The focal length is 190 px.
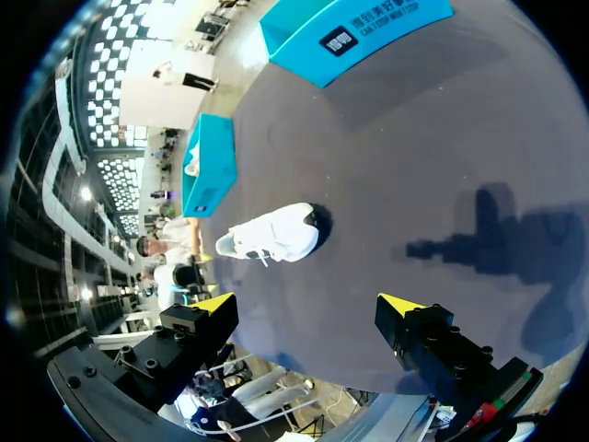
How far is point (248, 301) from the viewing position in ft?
1.995

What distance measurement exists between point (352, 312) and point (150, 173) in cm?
882.8

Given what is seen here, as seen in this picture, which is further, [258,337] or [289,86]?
[258,337]

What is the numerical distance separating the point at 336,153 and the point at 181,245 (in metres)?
1.812

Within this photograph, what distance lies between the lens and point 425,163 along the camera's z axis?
0.735 feet

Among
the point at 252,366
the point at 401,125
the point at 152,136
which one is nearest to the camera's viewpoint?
the point at 401,125

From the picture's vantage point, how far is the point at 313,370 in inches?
15.83

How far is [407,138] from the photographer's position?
0.782 feet

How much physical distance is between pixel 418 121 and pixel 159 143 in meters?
9.003

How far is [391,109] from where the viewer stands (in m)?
0.247

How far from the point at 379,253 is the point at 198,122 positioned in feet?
2.583

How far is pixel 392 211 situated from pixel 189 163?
0.957 meters

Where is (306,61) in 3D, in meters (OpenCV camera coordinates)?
(-0.003, -0.301, 0.258)

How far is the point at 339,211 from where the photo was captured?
1.104 ft

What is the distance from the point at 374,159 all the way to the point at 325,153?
105 mm

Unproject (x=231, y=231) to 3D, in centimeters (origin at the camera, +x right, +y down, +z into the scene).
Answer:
(-18.5, 1.3, 44.7)

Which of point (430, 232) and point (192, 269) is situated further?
point (192, 269)

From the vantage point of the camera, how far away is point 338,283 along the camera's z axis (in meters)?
0.344

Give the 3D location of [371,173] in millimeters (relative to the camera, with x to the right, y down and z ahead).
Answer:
(101, -84, 288)

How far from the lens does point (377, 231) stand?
11.26 inches

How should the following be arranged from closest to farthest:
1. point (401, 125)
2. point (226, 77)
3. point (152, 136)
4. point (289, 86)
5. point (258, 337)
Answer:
point (401, 125), point (289, 86), point (258, 337), point (226, 77), point (152, 136)

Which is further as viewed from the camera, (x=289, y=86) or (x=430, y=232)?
(x=289, y=86)

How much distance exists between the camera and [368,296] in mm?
300
